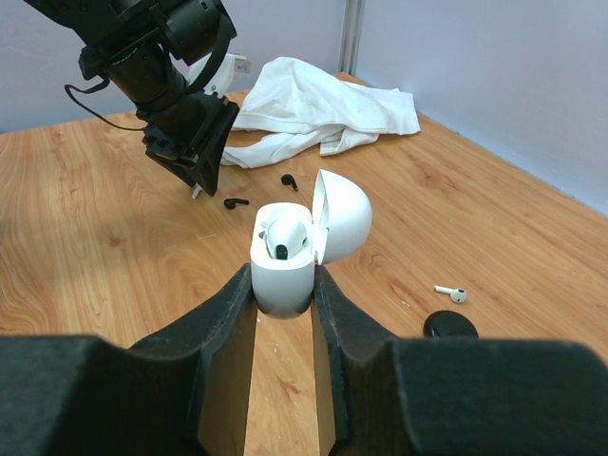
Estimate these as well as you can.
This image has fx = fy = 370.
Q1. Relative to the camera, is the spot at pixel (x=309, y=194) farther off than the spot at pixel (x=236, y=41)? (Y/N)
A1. N

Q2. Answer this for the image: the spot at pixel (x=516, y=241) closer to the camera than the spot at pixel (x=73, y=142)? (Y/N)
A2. Y

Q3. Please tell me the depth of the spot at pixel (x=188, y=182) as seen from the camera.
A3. 49.1 cm

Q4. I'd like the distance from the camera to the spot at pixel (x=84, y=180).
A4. 51.0 cm

